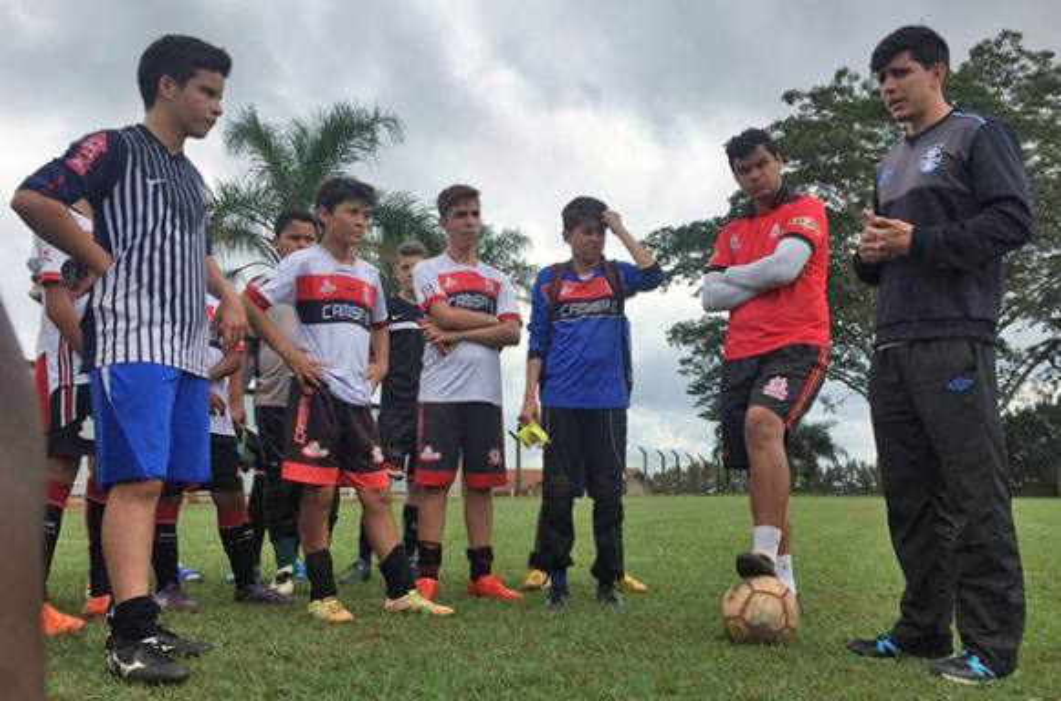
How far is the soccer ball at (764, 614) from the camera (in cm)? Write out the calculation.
Opposite edges: (720, 610), (799, 610)
Actual span ≈ 30.6 cm
Span in the image = 799 − 720 = 79 px
Focal length ≈ 990 px
Depth = focal length × actual span ÷ span in the image = 990 × 30.6 ÷ 79 = 383.5 cm
